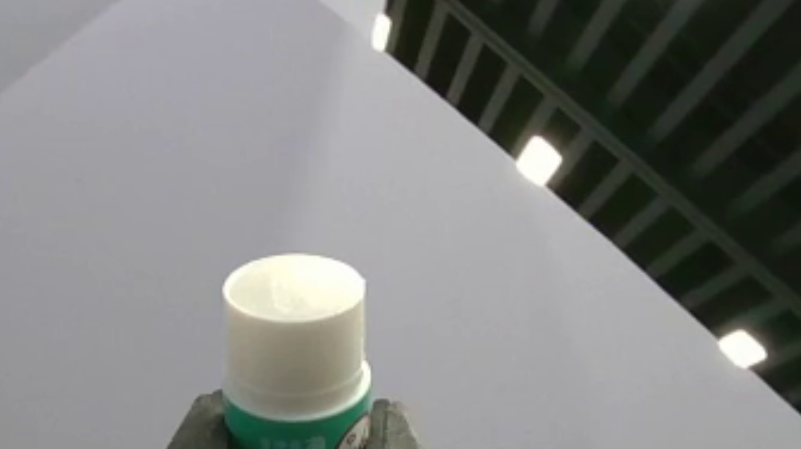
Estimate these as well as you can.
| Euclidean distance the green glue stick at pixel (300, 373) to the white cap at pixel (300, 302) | 9 mm |
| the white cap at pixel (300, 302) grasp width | 16 mm |
